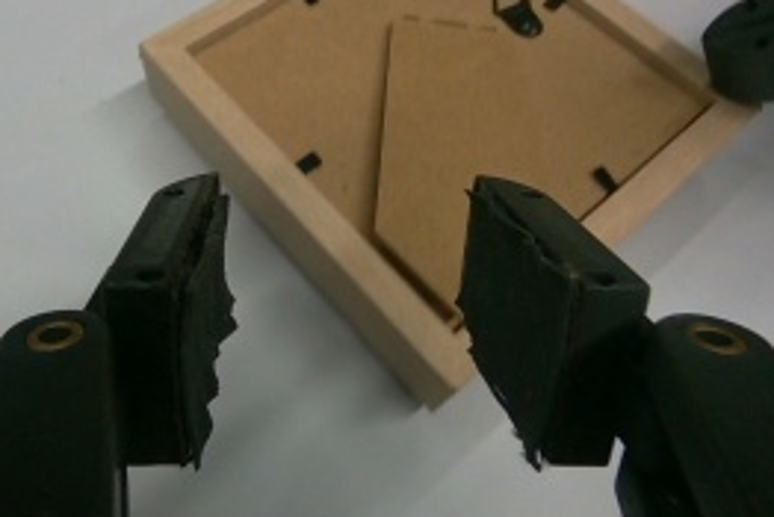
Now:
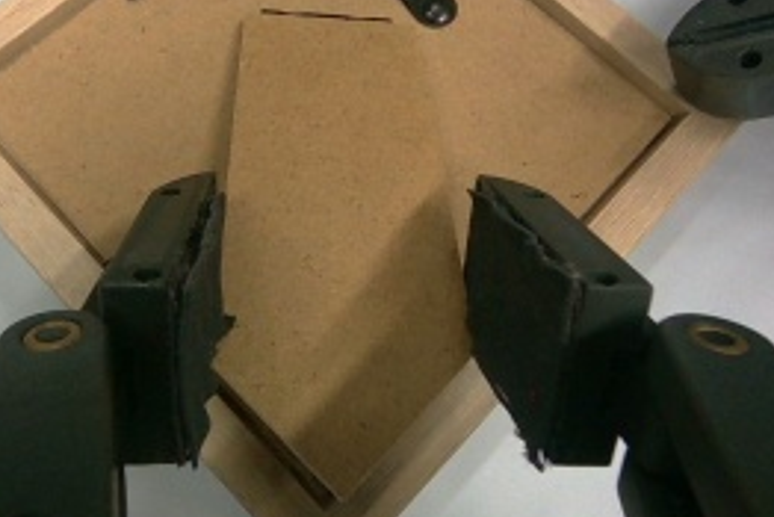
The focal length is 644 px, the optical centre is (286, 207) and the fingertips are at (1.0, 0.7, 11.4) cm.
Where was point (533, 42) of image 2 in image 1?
[599, 52]
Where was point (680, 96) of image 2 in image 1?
[713, 88]
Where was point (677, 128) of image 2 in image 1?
[709, 111]
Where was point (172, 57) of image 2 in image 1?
[340, 43]
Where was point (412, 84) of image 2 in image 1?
[511, 72]
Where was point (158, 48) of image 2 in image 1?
[329, 37]
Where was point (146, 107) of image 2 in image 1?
[321, 74]
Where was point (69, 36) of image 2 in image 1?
[266, 24]
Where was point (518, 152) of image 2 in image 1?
[590, 121]
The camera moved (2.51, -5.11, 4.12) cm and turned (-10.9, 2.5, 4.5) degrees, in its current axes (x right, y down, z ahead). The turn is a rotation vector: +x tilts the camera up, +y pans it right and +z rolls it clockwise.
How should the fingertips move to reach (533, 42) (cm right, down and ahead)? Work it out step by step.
Match in image 1: (599, 52)
Lens distortion: small
Without the rotation = (599, 52) rotated by (10.9, -2.5, -4.5) degrees = (567, -106)
Shift in y = -106 - 42 = -148 px
Pixels from centre = -106 - 207 = -313 px
Depth = (focal length · move down - pixels from centre · move ahead) / shift = (644 · (-5.11) - (-313) · 4.12) / (-148) = (-3290.84 - (-1289.56)) / (-148) = -2001.28 / (-148) = 13.5 cm
Right of the camera = (x - centre x) · depth / focal length = (533 - 286) · 13.5 / 644 = 5.2 cm
Down from the camera = (y - centre y) · depth / focal length = (42 - 207) · 13.5 / 644 = -3.5 cm
Offset = (right, down, depth) - fingertips = (5.2, -3.5, 13.5) - (1.0, 0.7, 11.4) = (4.2, -4.2, 2.1) cm
If I closed now, would that point be between the fingertips? no
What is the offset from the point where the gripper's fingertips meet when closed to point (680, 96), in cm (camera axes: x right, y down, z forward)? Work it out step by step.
Match in image 1: (713, 88)
Lens distortion: small
Without the rotation = (713, 88) rotated by (10.9, -2.5, -4.5) degrees = (682, -74)
Shift in y = -74 - 96 = -170 px
Pixels from centre = -74 - 207 = -281 px
Depth = (focal length · move down - pixels from centre · move ahead) / shift = (644 · (-5.11) - (-281) · 4.12) / (-170) = (-3290.84 - (-1157.72)) / (-170) = -2133.12 / (-170) = 12.5 cm
Right of the camera = (x - centre x) · depth / focal length = (680 - 286) · 12.5 / 644 = 7.6 cm
Down from the camera = (y - centre y) · depth / focal length = (96 - 207) · 12.5 / 644 = -2.2 cm
Offset = (right, down, depth) - fingertips = (7.6, -2.2, 12.5) - (1.0, 0.7, 11.4) = (6.6, -2.9, 1.1) cm
If I closed now, would that point be between the fingertips? no
